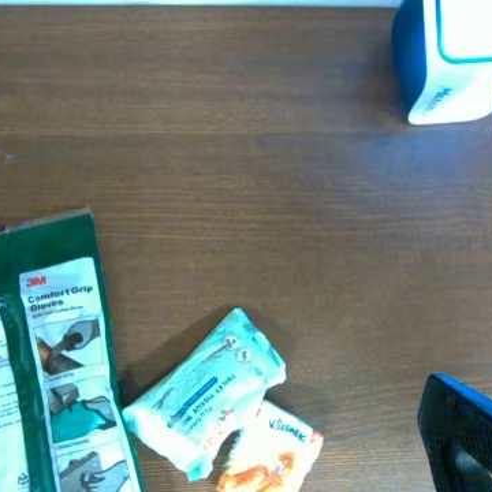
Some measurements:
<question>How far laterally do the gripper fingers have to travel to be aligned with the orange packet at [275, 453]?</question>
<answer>5.2 centimeters right</answer>
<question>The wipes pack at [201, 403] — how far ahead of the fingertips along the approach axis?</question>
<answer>16.6 centimeters</answer>
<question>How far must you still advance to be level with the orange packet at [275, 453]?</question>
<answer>15.4 centimeters</answer>
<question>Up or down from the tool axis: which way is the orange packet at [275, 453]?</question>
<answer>down</answer>
